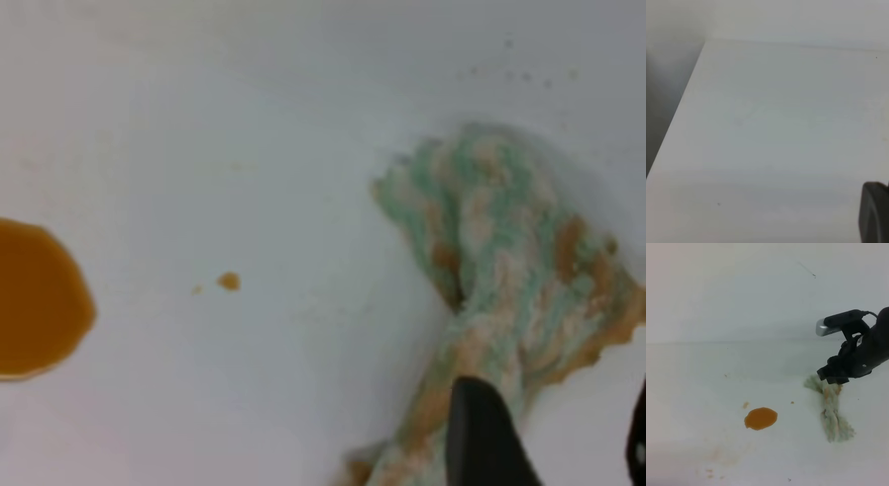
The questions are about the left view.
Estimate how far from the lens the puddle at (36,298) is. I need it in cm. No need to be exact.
~22 centimeters.
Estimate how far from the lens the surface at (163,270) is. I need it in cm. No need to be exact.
~22 centimeters.
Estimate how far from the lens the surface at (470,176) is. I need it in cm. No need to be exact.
~21 centimeters.
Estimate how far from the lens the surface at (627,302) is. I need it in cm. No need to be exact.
~20 centimeters.
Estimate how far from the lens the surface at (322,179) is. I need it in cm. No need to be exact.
~22 centimeters.
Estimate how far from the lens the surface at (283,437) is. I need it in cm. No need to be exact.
~21 centimeters.
